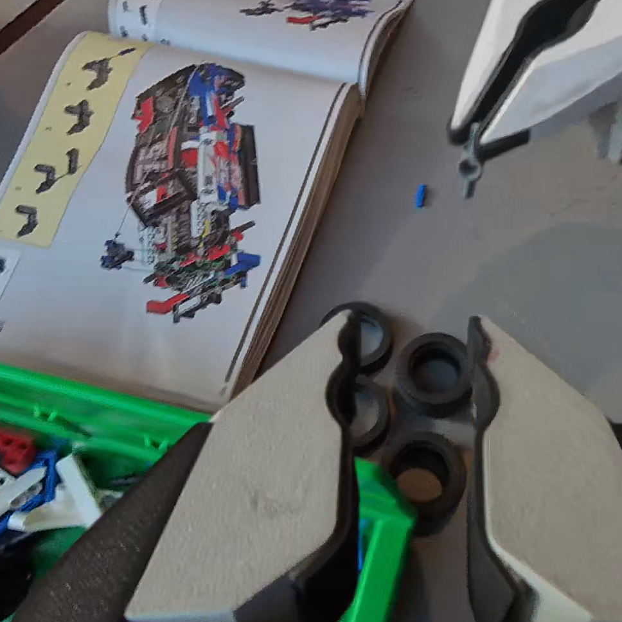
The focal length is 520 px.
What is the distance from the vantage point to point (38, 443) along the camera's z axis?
290 millimetres

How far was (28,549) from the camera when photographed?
0.270 metres

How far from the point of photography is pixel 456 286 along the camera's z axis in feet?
1.021

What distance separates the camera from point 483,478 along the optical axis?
2.99 inches

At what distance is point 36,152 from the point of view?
38.1 cm

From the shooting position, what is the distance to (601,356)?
27.1 cm

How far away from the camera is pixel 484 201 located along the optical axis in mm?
341
